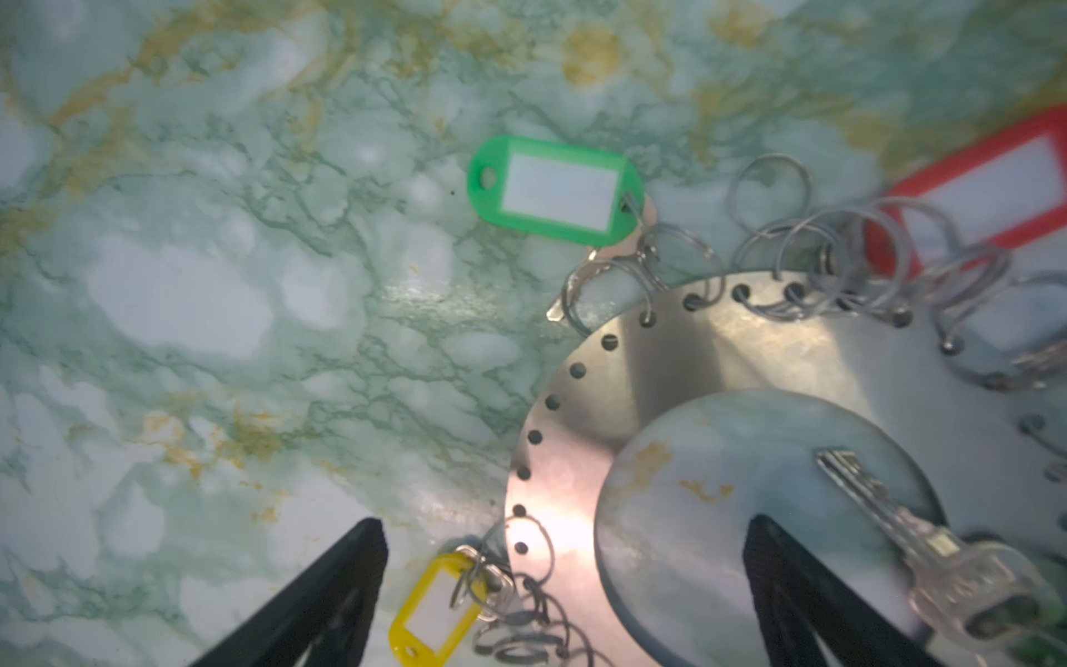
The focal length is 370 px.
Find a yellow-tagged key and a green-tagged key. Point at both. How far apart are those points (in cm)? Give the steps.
Yellow-tagged key: pixel (428, 631), depth ≈ 12.8 cm
Green-tagged key: pixel (542, 188), depth ≈ 9.8 cm
Gap in the image plane ≈ 13.9 cm
Depth gap = 12.8 − 9.8 = 3.0 cm
Total distance = √(gap in the image plane² + depth gap²) = √(13.9² + 3.0²) = 14.2 cm
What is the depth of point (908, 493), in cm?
9.1
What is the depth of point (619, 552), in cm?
10.9
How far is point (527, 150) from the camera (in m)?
0.10
